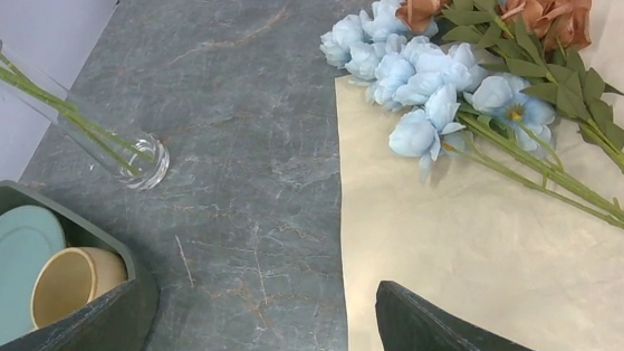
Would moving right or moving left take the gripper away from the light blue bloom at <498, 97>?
left
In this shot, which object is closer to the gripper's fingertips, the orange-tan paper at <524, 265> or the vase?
orange-tan paper
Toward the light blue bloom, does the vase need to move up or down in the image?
up
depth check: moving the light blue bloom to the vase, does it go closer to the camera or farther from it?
farther
